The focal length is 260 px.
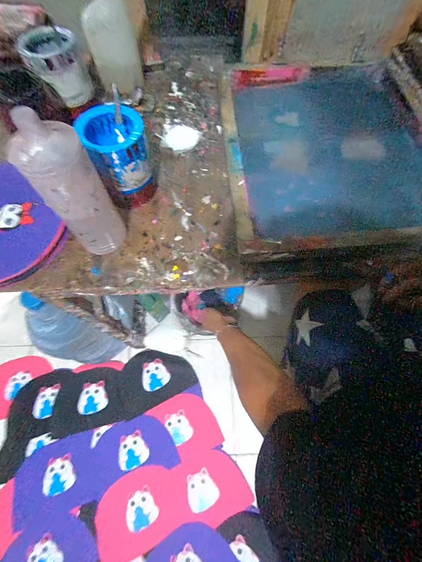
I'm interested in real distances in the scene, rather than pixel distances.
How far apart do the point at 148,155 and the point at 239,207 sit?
25.0 cm

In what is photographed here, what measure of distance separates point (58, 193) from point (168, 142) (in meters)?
0.35

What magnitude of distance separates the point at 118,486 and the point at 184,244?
0.86m

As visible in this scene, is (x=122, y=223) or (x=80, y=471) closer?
(x=122, y=223)

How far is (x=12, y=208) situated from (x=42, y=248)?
0.365 feet

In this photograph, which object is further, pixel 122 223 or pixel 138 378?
pixel 138 378

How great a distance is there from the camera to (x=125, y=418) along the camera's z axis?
2.999 feet

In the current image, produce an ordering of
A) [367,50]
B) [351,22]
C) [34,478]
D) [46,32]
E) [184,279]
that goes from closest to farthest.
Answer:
[184,279], [46,32], [351,22], [367,50], [34,478]

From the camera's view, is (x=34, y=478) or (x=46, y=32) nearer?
(x=46, y=32)

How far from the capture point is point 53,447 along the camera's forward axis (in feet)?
2.87

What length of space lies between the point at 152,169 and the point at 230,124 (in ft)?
0.65

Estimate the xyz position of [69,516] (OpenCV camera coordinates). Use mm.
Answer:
(-453, 753, 816)

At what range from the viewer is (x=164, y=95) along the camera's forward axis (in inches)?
25.67

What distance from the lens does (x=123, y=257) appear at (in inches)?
18.60

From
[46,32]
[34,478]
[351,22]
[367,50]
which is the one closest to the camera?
[46,32]

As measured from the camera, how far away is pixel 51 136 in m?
0.30

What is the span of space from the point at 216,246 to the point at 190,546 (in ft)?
3.10

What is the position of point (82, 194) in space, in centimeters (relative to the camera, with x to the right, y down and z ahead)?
(-17.7, -12.0, 35.1)

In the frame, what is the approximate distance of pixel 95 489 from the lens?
2.764ft

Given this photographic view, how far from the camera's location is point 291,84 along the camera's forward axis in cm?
67.0

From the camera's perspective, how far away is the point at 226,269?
468 mm

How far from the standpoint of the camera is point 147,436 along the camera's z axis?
0.89 meters

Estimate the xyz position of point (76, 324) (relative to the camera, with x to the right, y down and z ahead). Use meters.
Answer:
(-0.397, 0.130, 0.754)
